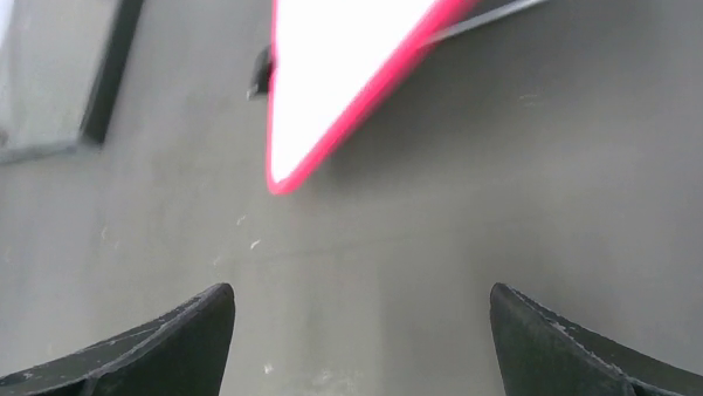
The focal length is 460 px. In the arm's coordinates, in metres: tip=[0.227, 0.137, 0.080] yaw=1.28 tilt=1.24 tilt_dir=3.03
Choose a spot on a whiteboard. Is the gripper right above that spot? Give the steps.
Whiteboard: pixel (372, 39)
Where the gripper would land: (434, 319)
Gap right in the image ≈ 0.012 m (measured in the arm's xy plane; from this camera angle, the point appears left of the landing spot)
Gap up in the image ≈ 0.083 m
Image right, in the arm's axes = (cos(yaw), sin(yaw)) = (cos(1.28), sin(1.28)) = (0.287, 0.958)
Image up, in the arm's axes = (-sin(yaw), cos(yaw)) = (-0.958, 0.287)
Move = gap right * image right + gap up * image up = 0.012 * (0.287, 0.958) + 0.083 * (-0.958, 0.287) = (-0.076, 0.035) m
Target = tip + move = (0.227, 0.137) + (-0.076, 0.035) = (0.151, 0.172) m
Length of the move = sqrt((-0.076)^2 + 0.035^2) = 0.084 m
Lined up (within 0.02 m)? 0.084 >= 0.02, so no
